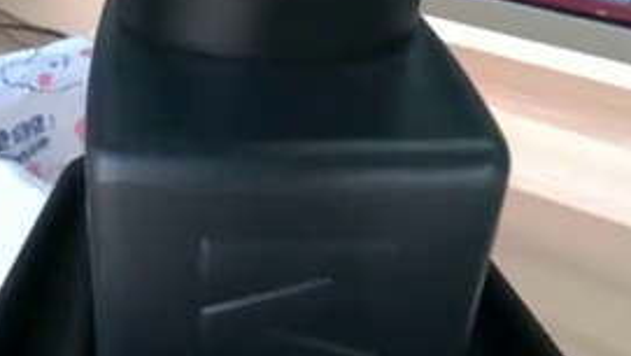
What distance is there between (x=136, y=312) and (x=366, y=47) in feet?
0.11

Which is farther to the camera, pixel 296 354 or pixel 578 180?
pixel 578 180

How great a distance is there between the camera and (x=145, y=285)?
66 mm

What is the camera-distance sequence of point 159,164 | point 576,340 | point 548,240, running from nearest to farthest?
point 159,164 < point 576,340 < point 548,240

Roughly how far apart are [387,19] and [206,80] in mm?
18

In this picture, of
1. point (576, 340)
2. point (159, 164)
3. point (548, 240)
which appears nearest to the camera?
point (159, 164)

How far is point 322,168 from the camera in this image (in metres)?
0.06

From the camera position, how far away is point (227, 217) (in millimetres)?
63

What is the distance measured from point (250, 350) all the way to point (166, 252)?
13 mm

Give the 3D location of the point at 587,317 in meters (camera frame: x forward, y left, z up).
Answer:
(0.620, -0.202, -0.107)

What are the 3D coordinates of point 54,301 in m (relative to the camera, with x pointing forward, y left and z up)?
(0.089, 0.031, -0.015)

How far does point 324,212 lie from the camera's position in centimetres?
6.5

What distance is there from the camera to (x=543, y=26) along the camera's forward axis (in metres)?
0.73

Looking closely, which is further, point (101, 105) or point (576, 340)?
point (576, 340)

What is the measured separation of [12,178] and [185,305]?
1.423 ft

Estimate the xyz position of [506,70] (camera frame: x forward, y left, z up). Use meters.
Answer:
(0.770, -0.176, 0.100)

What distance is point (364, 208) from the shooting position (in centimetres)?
6.5

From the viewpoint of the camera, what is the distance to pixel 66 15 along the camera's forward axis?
3.294 ft

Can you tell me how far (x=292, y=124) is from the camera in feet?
0.21

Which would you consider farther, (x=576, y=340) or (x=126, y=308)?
(x=576, y=340)

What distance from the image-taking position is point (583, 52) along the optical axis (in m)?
0.67
